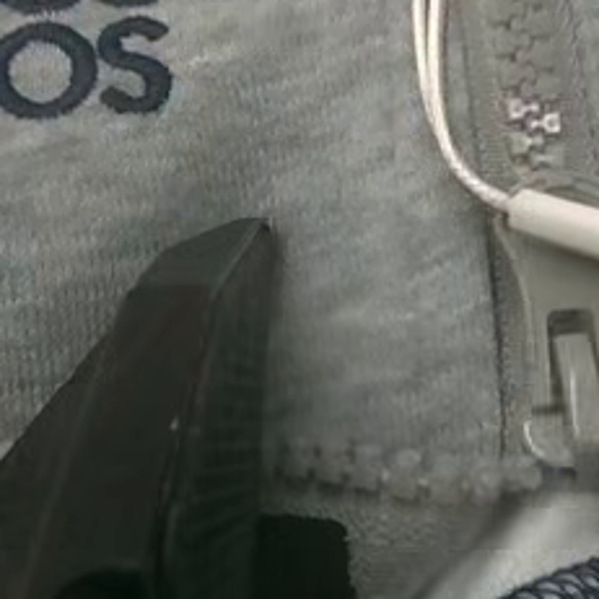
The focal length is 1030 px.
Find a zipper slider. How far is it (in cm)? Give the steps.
Location: (587, 423)
Edges: (562, 250), (591, 481)
Size in the image = √((591 - 562)² + (481 - 250)²) = 233 px
Physical size ≈ 2.2 cm
Depth = focal length × physical size / size in the image = 1030 × 2.2 / 233 = 9.7 cm
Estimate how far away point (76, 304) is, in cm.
9.9
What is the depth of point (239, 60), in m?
0.111
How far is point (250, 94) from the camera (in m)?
0.109
